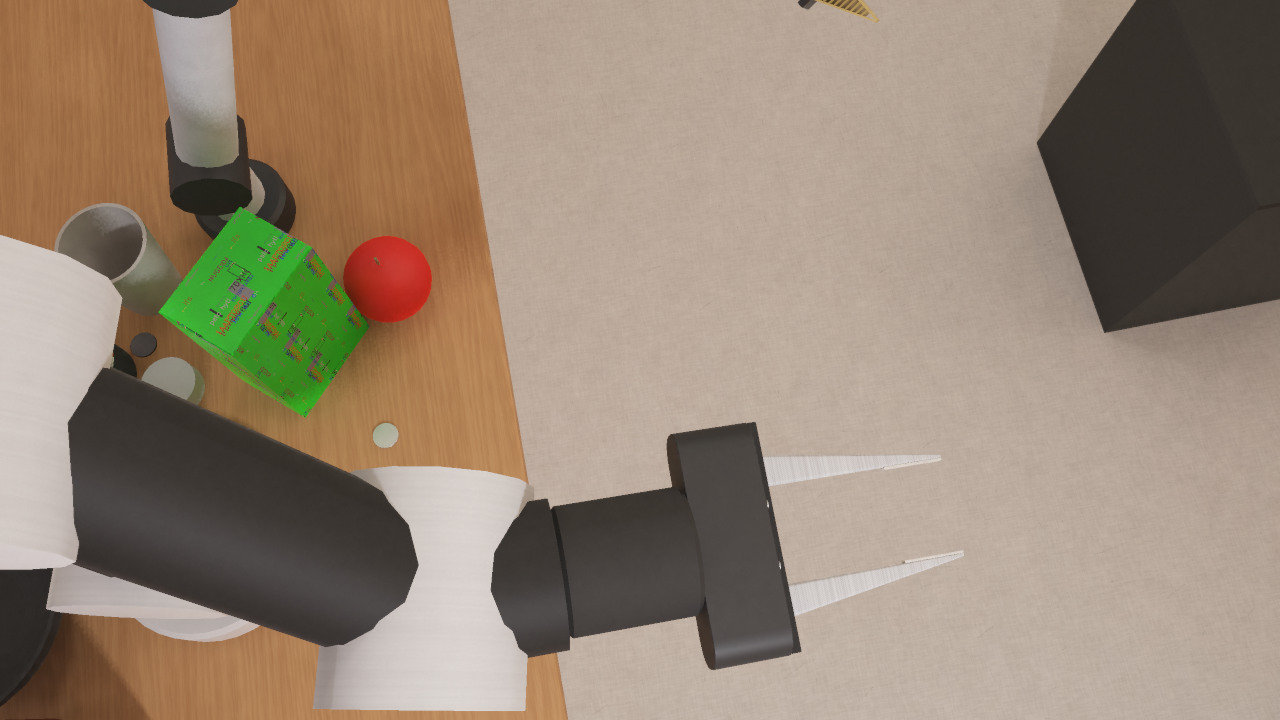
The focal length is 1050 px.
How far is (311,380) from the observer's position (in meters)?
0.83

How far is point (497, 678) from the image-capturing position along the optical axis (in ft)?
1.71

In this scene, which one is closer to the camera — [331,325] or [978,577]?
[331,325]

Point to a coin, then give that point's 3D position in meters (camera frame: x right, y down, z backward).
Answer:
(143, 345), at (-0.414, -0.012, -0.876)

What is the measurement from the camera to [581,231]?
192.3 cm

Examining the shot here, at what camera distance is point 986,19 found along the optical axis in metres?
2.06

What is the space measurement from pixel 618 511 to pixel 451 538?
92 mm

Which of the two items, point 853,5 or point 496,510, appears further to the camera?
point 853,5

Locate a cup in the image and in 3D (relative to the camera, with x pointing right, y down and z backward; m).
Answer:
(116, 250), at (-0.431, -0.090, -0.865)

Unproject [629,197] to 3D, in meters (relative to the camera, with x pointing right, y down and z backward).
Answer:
(-0.019, -0.301, -1.944)

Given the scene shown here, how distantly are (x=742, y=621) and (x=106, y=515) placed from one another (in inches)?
12.36

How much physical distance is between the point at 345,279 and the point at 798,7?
1.49 metres

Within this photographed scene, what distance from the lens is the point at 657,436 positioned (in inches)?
70.96

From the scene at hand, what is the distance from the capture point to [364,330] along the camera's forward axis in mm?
876

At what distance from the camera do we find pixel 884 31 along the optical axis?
6.739ft

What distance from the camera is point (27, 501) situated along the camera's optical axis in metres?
0.40

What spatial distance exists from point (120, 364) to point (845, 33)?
1596 mm

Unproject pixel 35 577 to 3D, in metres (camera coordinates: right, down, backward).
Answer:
(-0.468, 0.168, -0.812)

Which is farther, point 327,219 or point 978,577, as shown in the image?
point 978,577
